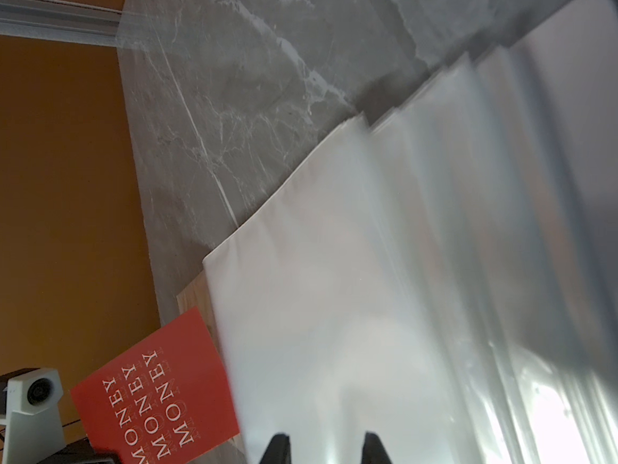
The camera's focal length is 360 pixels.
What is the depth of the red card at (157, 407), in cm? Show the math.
Actual span ≈ 9.2 cm
Edge pixels: (127, 350), (186, 462)
Span in the image = sqrt((186 - 127)^2 + (462 - 350)^2) = 127 px
Depth = focal length * actual span / span in the image = 360 * 9.2 / 127 = 26.1 cm
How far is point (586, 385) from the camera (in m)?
0.090
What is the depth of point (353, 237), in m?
0.139
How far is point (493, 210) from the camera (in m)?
0.101
